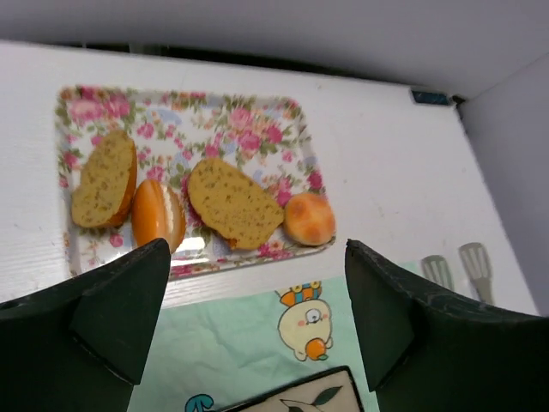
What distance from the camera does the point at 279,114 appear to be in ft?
1.519

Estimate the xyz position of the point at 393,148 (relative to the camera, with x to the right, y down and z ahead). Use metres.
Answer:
(0.203, -0.098, 0.544)

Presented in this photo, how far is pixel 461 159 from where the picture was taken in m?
0.616

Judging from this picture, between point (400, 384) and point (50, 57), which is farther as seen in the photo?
point (50, 57)

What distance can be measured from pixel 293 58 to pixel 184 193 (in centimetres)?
29.2

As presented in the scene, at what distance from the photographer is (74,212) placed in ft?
0.988

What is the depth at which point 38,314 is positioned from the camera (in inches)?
2.54

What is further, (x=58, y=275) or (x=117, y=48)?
(x=117, y=48)

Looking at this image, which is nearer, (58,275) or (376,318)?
(376,318)

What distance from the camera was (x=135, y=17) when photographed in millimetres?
375

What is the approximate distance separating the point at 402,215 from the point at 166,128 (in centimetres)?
35.5

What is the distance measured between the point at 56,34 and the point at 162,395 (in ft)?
1.294

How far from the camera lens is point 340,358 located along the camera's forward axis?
386mm

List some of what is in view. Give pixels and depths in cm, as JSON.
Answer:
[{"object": "split orange bun", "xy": [156, 214], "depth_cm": 30.6}, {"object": "brown slice", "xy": [104, 180], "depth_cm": 31.2}, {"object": "round bun", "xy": [309, 217], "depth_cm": 38.5}, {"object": "tray", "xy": [258, 120], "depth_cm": 44.5}]

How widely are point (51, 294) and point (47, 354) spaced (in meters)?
0.021

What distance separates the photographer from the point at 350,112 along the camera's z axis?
1.738 feet

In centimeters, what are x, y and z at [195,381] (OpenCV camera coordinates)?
(-6.9, 16.3, 31.7)

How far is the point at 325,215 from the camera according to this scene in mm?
395
